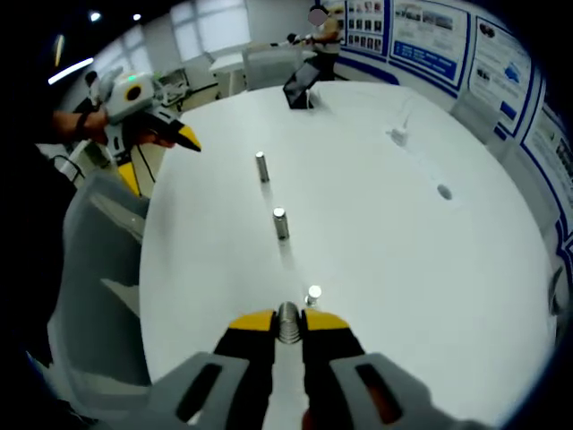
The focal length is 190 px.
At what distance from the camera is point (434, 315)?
0.578 ft

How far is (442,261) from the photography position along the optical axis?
0.22 m

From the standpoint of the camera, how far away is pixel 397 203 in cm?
27.8

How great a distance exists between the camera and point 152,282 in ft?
0.75

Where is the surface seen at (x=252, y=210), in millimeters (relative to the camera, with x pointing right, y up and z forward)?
(-58, 19, 289)

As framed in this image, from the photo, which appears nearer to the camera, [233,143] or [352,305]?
[352,305]

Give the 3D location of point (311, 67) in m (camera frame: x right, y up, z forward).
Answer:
(0.068, 0.481, 0.438)

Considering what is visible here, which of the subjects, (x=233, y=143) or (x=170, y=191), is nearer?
(x=170, y=191)

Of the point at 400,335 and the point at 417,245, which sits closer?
the point at 400,335

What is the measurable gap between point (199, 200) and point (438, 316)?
42.8cm

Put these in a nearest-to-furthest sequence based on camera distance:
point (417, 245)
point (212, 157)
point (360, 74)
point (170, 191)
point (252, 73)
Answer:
point (417, 245)
point (170, 191)
point (212, 157)
point (252, 73)
point (360, 74)

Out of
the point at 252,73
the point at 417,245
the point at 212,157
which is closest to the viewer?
the point at 417,245

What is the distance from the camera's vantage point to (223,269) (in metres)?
0.24

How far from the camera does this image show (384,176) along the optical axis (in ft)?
1.03

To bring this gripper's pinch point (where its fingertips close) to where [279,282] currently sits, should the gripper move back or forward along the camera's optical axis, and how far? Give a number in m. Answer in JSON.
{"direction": "forward", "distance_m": 0.100}

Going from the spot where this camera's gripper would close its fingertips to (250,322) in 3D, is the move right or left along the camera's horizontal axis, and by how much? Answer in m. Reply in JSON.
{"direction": "left", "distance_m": 0.024}

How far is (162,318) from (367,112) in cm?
68.2

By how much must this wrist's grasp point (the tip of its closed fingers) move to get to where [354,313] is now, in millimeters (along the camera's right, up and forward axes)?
(73, -47, 72)

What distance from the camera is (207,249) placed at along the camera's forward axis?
10.08 inches

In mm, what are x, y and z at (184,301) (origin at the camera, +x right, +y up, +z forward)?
(-144, -109, 213)

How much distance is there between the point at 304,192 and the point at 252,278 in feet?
0.52

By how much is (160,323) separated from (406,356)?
0.33 metres

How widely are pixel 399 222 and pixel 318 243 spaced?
13.7cm

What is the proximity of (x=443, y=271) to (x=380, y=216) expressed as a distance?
0.14 m

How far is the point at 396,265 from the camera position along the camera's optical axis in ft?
0.73

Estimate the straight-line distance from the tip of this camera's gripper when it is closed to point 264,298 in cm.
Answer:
10.1

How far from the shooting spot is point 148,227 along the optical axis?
287mm
